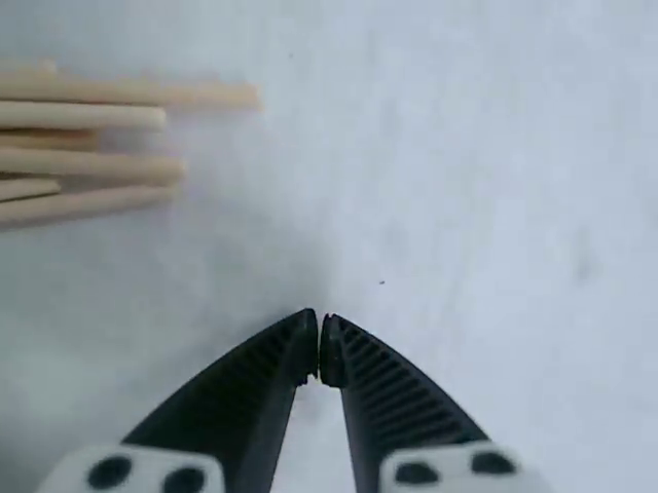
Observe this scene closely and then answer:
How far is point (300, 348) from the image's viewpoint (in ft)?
0.377

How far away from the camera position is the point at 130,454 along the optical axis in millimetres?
76

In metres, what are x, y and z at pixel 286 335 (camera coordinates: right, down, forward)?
(-0.013, 0.022, 0.115)

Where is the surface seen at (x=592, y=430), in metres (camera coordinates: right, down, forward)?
(0.096, 0.069, 0.175)

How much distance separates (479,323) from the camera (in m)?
0.159

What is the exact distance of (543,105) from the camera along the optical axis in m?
0.152

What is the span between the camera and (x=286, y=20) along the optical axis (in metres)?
0.130

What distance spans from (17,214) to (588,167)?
0.172 m

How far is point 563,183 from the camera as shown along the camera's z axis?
0.157m

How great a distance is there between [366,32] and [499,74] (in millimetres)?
45

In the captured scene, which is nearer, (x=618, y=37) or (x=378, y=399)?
(x=378, y=399)

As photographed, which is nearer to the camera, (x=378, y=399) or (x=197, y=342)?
(x=378, y=399)

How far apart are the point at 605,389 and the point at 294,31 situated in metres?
0.165

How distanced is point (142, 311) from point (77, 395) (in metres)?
0.031

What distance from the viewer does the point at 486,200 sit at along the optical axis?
15.2cm

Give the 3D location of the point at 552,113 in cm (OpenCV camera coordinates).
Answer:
(7.0, -4.4, 15.3)

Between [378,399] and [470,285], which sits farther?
[470,285]

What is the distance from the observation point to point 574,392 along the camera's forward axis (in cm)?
17.1

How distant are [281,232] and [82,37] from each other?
7.2 cm

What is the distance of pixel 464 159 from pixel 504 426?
0.317ft

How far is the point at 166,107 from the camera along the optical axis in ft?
0.410
